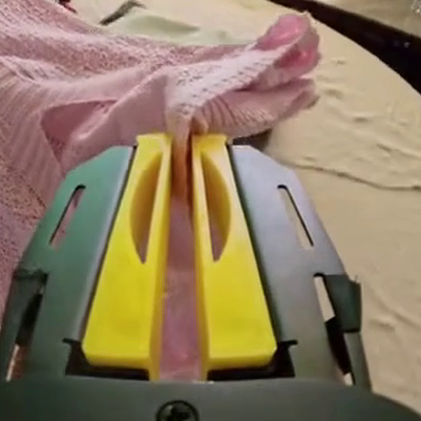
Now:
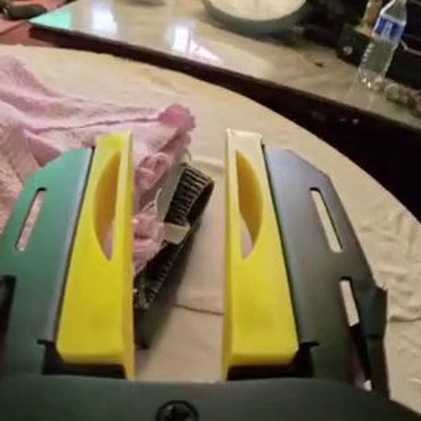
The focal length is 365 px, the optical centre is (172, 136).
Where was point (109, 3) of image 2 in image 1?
out of view
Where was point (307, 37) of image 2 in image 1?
out of view
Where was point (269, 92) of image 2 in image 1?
[334, 15]
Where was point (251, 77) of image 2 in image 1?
[319, 2]
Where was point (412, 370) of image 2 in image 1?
out of view
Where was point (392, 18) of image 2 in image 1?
out of view
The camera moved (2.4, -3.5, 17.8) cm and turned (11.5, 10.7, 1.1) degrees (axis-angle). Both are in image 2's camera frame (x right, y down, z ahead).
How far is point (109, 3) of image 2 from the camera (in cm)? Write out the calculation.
In image 1: out of view, so can't triangulate
Depth ≈ 103.4 cm
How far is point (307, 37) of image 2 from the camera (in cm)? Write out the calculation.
In image 1: out of view, so can't triangulate
Depth ≈ 106.1 cm
